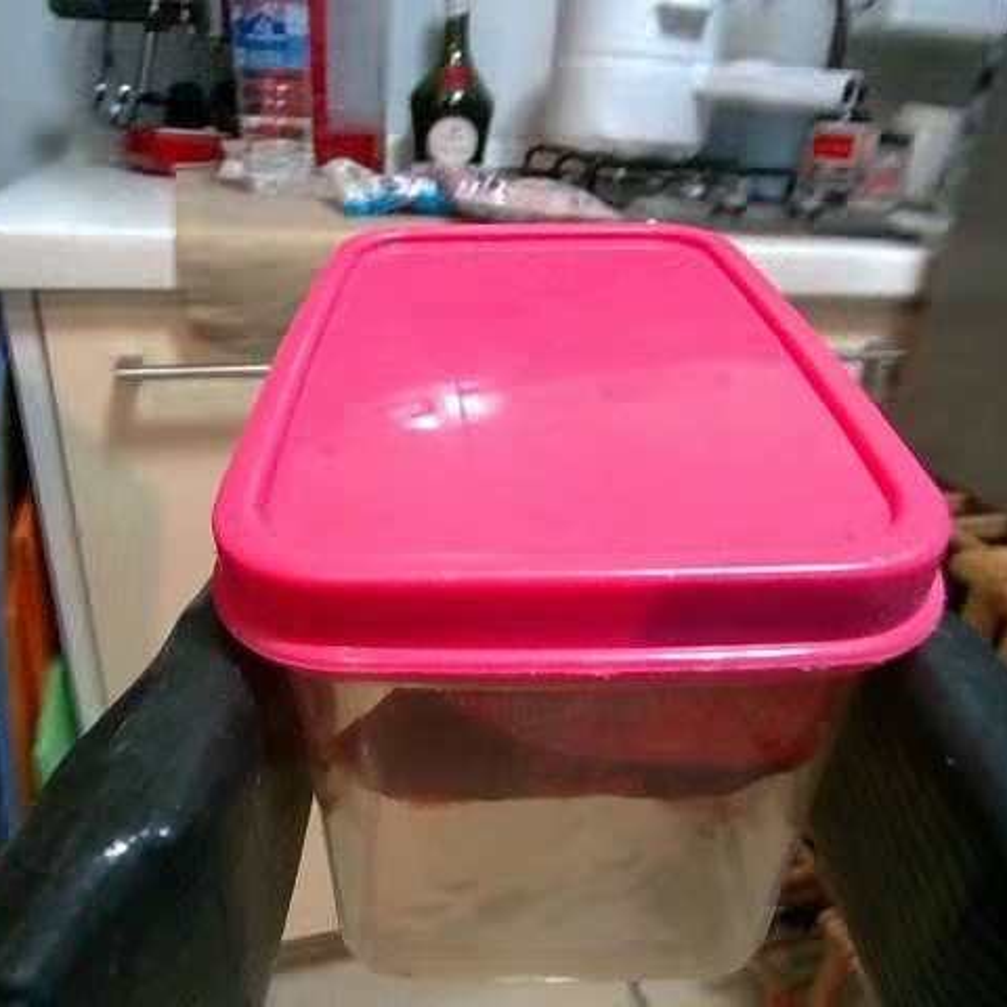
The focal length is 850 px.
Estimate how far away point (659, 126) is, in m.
0.929
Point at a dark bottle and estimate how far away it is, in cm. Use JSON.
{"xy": [452, 103], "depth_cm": 93.7}
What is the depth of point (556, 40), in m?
0.970
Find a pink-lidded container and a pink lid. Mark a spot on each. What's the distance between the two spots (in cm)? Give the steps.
Pink-lidded container: pixel (577, 536), depth ≈ 6.4 cm
Pink lid: pixel (546, 452), depth ≈ 7.6 cm
Offset across the image ≈ 0.7 cm
Depth offset = 7.6 - 6.4 = 1.2 cm
Distance = √(offset across the image² + depth offset²) = √(0.7² + 1.2²) = 1.4 cm
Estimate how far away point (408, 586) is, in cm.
6.0
